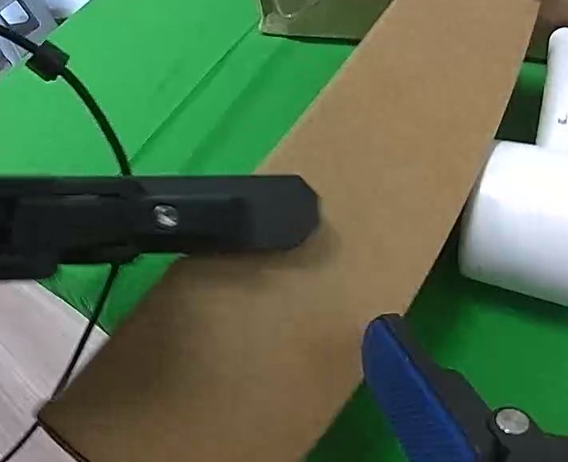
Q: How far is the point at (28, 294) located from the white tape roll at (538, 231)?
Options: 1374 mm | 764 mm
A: 1374 mm
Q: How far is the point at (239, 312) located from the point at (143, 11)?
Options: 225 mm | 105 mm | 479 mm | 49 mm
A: 479 mm
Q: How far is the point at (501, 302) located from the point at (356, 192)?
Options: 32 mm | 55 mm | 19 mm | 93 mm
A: 93 mm
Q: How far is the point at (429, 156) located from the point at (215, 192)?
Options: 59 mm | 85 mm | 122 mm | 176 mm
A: 85 mm
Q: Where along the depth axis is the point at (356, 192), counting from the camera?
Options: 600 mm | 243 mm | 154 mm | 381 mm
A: 154 mm
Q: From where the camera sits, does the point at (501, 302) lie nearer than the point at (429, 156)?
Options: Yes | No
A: No
